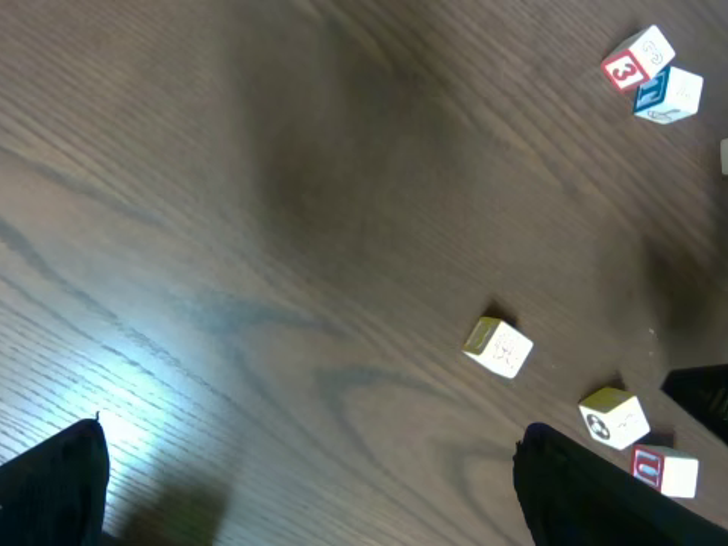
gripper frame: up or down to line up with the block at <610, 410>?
down
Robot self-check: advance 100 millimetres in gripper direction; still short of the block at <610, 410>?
yes
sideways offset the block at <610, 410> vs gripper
219 millimetres right
